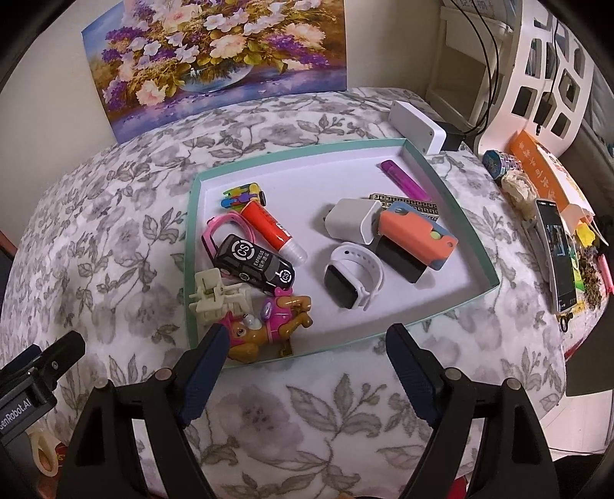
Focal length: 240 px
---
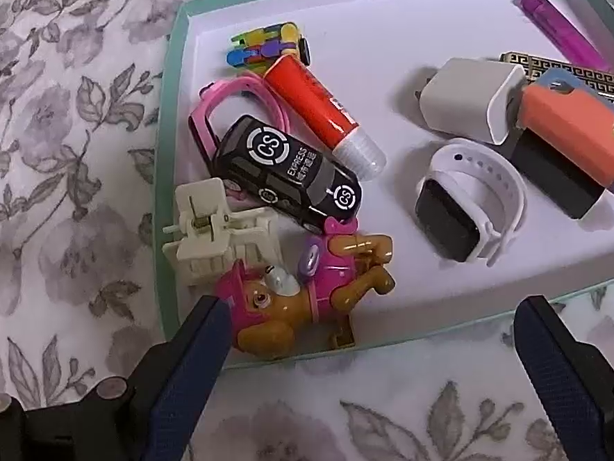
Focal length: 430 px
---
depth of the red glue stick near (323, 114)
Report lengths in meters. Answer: 0.203
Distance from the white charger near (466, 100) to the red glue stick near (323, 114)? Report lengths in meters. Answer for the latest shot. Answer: 0.069
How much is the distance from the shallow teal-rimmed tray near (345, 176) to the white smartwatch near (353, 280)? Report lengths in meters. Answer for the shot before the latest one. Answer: 0.160
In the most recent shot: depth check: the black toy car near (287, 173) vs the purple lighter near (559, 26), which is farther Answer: purple lighter
